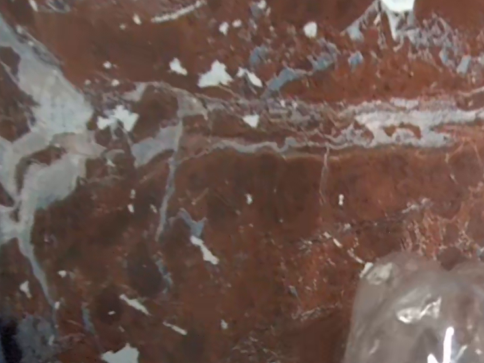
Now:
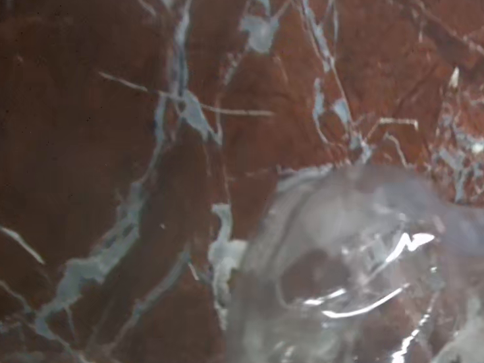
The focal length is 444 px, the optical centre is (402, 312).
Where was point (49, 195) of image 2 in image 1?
out of view
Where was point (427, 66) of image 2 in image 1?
out of view
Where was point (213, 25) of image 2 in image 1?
out of view
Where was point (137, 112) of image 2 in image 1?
out of view
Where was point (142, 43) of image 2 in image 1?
out of view
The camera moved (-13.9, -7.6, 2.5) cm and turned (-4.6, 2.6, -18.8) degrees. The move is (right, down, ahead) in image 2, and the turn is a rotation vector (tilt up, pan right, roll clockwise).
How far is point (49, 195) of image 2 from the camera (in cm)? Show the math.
In image 1: out of view, so can't triangulate
Depth ≈ 11.1 cm
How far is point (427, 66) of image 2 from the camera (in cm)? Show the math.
In image 1: out of view, so can't triangulate
Depth ≈ 9.6 cm
